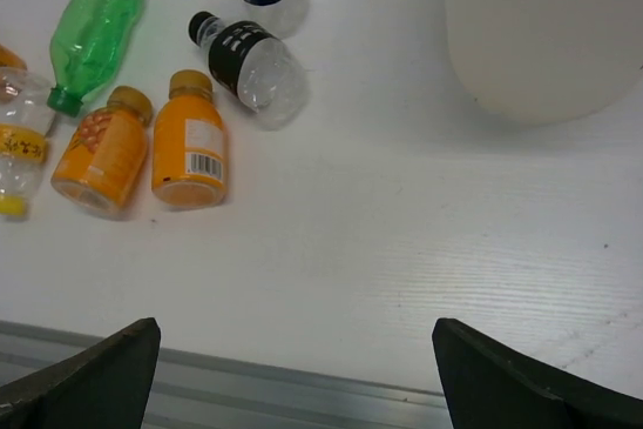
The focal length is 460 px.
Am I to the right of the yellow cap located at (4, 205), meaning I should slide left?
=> yes
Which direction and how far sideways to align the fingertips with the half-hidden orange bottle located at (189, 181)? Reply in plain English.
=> Around 0.087 m left.
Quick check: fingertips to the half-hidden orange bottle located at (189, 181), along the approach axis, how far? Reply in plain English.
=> About 0.215 m.
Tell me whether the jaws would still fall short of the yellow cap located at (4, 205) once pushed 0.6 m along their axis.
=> no
